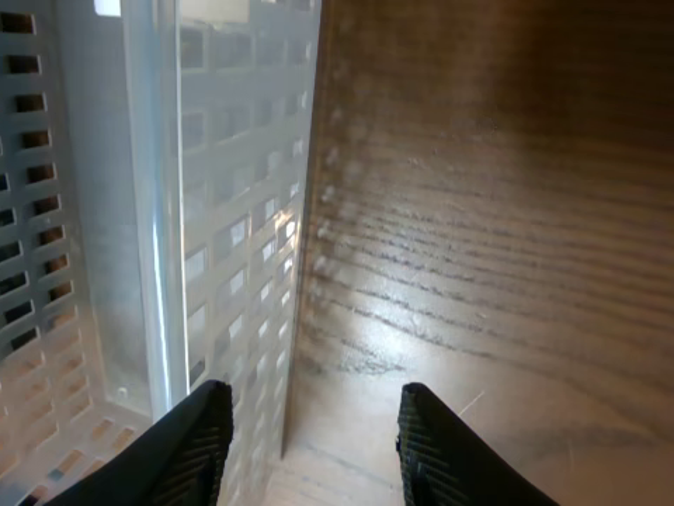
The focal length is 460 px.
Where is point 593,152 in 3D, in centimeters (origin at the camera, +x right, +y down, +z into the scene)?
(7.2, -2.8, 13.1)

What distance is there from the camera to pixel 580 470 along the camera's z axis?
0.17m

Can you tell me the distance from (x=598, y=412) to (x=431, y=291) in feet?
0.23

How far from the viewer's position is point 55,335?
19.7cm

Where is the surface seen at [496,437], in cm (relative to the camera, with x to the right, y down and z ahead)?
(6.0, 7.0, 17.6)

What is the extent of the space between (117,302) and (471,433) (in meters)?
0.18

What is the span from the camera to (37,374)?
192mm

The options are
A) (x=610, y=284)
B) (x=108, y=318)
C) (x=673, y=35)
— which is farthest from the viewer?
(x=108, y=318)

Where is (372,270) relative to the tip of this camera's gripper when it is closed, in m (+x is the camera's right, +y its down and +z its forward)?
(0.018, -0.028, 0.071)

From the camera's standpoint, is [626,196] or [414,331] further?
[414,331]

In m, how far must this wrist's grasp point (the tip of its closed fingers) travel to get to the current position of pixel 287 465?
0.14

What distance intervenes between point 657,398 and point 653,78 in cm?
10.0

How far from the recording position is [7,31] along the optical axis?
0.15 metres

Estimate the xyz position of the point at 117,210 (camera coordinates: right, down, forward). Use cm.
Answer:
(-9.2, -1.8, 18.5)

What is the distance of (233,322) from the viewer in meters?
0.15

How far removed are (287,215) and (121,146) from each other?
0.07 meters

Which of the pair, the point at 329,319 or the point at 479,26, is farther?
the point at 329,319

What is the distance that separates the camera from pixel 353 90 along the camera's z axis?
0.14 m

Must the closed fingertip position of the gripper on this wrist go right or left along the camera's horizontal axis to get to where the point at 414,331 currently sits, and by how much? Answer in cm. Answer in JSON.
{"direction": "right", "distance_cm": 3.4}

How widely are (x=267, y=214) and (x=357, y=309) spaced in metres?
0.05

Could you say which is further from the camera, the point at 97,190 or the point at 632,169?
the point at 97,190

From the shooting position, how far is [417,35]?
13.3 cm

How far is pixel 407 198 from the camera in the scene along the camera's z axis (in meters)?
0.15

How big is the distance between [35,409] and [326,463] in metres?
0.13

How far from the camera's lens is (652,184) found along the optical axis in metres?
0.13

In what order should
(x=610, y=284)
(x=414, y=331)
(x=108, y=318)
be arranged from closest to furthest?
(x=610, y=284)
(x=414, y=331)
(x=108, y=318)

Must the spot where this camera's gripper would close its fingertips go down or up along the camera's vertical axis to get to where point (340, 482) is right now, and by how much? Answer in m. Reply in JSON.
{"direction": "down", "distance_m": 0.072}
